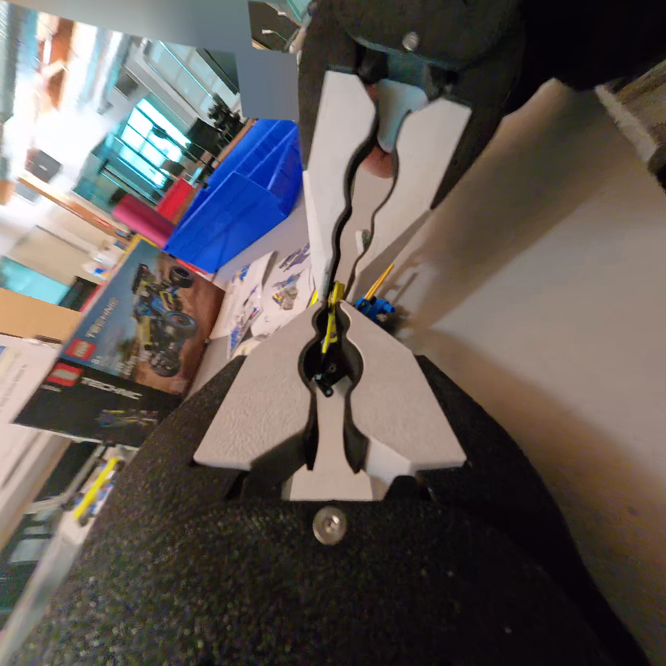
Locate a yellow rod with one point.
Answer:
(378, 283)

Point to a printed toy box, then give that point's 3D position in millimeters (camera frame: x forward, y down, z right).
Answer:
(119,346), at (338, 16, -259)

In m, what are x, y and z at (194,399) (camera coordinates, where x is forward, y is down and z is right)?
(0.080, 0.019, -0.040)

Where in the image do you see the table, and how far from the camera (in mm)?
(540, 324), 137 mm

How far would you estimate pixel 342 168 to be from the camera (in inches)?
5.10

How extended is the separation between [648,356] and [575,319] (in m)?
0.028

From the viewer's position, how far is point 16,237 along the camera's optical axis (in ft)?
16.015

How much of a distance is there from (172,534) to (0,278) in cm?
724.3

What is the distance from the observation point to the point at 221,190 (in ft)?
1.397

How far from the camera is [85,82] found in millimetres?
4910

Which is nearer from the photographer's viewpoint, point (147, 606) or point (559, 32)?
point (147, 606)

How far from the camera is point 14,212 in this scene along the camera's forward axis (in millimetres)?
4938

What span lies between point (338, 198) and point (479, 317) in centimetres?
10.1

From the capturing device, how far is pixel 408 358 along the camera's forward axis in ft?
0.314

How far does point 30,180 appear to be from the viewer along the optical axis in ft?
15.898

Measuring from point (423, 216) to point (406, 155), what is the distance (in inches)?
1.08

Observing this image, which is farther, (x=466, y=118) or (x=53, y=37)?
(x=53, y=37)

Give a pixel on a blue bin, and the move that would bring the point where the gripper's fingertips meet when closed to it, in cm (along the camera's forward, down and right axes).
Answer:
(245, 202), offset (29.1, -19.3, -13.9)

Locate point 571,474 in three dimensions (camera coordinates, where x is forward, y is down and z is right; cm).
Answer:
(10.6, 5.3, 9.0)

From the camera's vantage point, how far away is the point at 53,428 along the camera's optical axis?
0.282 metres

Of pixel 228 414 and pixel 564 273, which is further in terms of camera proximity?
pixel 564 273
